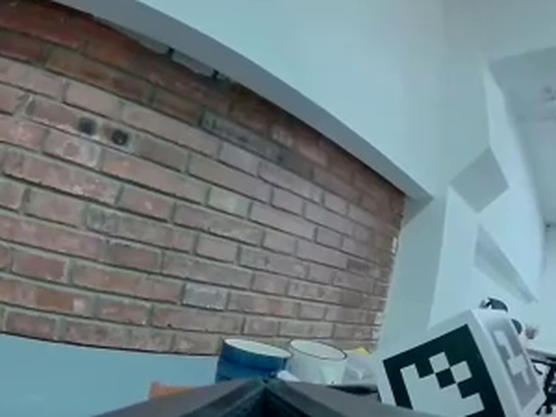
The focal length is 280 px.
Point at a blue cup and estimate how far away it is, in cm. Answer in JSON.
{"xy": [241, 356], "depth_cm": 25.0}
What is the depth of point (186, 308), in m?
0.63
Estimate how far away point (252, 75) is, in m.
0.57
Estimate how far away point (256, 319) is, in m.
0.73
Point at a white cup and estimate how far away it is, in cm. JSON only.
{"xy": [319, 364], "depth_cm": 30.1}
